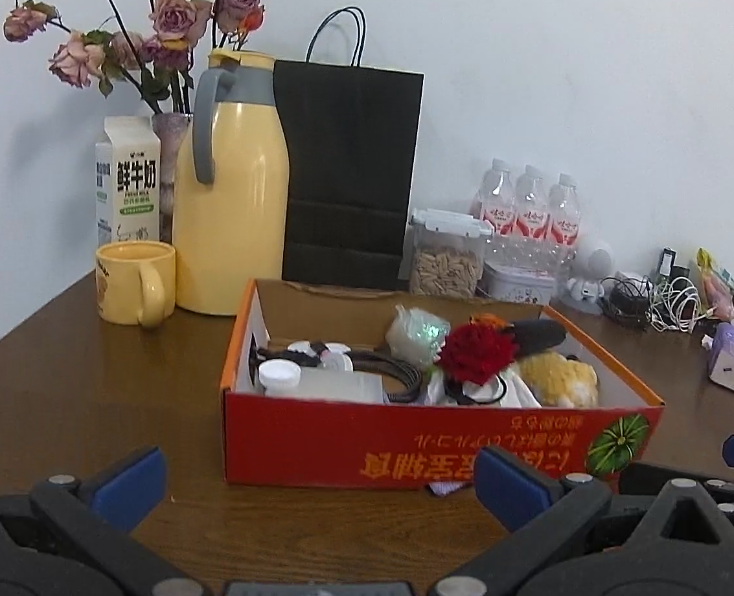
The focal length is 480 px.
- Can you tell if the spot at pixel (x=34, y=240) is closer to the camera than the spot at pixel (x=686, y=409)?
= No
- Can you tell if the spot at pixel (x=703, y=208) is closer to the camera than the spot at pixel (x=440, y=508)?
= No
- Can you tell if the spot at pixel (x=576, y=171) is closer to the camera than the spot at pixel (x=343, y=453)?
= No
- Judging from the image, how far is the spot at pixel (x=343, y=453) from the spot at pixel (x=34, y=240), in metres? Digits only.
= 0.779
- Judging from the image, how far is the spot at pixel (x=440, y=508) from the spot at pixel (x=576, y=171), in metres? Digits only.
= 0.697
